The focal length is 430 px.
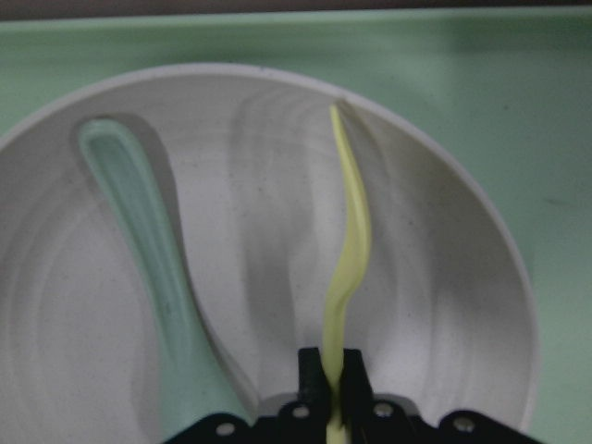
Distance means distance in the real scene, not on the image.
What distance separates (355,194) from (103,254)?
3.52 inches

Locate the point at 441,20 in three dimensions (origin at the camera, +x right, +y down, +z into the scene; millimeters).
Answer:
(47, -66, 140)

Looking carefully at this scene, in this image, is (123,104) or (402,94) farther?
(402,94)

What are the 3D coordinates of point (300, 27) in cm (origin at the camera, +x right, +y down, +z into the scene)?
(0.1, -6.3, 13.8)

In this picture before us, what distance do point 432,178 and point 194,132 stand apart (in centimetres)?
7.6

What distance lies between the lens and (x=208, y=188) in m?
0.145

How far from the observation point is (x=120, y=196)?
0.137 meters

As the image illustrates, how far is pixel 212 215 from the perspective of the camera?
14.7 cm

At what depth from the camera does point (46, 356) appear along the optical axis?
0.505ft

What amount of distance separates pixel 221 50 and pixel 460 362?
136 millimetres

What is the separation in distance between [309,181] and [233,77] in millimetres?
43

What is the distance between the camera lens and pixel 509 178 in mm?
153

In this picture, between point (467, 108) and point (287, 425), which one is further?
point (467, 108)

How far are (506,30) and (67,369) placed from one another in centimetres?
19.3

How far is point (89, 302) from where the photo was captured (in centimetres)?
15.2

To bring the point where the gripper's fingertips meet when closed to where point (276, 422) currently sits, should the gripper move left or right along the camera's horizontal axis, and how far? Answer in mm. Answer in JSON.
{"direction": "left", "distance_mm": 18}

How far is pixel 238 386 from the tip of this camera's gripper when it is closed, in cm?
3.5

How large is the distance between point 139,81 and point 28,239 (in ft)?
0.221

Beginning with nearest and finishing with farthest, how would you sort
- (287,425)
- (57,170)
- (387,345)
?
(287,425) → (57,170) → (387,345)

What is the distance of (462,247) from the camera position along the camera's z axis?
14.1 cm

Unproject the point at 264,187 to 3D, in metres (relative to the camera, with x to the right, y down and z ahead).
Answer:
(-0.011, -0.012, 0.146)

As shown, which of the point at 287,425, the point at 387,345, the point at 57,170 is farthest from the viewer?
the point at 387,345

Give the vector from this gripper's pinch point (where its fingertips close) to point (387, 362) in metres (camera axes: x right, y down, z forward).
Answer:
(0.022, -0.006, 0.001)

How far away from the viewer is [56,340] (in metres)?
0.154

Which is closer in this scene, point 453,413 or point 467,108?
point 453,413

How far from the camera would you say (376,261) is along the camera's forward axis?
153 mm

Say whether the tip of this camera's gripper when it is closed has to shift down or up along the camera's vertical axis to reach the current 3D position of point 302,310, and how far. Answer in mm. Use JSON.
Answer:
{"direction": "up", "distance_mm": 26}
